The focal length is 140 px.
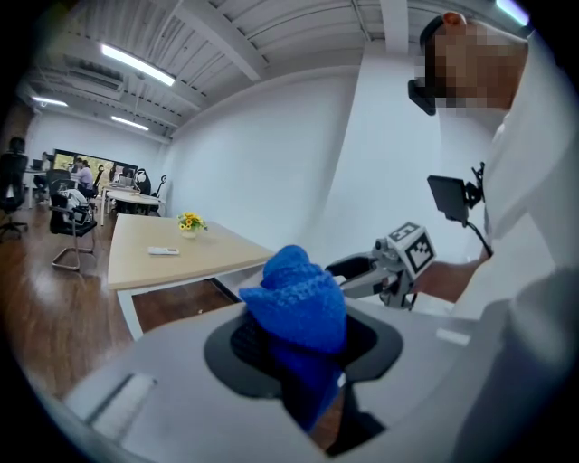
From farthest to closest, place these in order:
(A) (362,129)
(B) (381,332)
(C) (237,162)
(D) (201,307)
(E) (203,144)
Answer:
(E) (203,144) > (C) (237,162) > (D) (201,307) > (A) (362,129) > (B) (381,332)

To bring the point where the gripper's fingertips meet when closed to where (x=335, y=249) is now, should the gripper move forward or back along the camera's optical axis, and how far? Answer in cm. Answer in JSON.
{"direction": "forward", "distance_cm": 53.0}

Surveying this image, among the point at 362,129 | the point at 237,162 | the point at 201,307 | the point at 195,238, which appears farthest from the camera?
the point at 237,162

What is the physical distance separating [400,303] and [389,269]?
77 mm

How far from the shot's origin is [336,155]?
87.5cm

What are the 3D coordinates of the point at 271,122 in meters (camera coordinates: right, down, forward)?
(-0.202, -1.051, 1.145)

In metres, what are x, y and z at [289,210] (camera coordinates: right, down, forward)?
(-0.018, -0.141, 1.035)

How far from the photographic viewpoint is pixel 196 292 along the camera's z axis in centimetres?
118.6

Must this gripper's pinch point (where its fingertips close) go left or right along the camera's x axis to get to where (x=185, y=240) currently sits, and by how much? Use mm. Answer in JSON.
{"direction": "left", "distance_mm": 692}

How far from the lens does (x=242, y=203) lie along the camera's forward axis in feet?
4.19

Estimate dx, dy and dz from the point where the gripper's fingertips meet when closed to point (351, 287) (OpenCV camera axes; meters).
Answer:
(0.081, 0.035, 0.078)

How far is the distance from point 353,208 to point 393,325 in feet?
2.00

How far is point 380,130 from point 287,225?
2.776 ft

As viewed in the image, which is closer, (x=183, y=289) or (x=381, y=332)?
(x=381, y=332)

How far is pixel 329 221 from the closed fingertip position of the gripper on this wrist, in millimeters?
581

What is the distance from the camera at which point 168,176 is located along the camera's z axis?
263.0 centimetres

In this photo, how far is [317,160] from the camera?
0.94 metres

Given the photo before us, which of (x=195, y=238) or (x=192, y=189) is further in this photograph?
(x=192, y=189)

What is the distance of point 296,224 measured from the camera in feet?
3.29

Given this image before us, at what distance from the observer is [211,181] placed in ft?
5.17

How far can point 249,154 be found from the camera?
49.68 inches

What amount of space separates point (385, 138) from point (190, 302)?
189.6 cm

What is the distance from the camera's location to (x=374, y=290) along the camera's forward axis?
18.5 centimetres

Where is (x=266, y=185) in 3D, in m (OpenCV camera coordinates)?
(-0.225, -0.373, 1.148)

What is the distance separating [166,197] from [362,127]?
395.4 centimetres

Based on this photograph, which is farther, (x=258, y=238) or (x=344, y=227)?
(x=258, y=238)

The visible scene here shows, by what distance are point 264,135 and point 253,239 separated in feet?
3.35
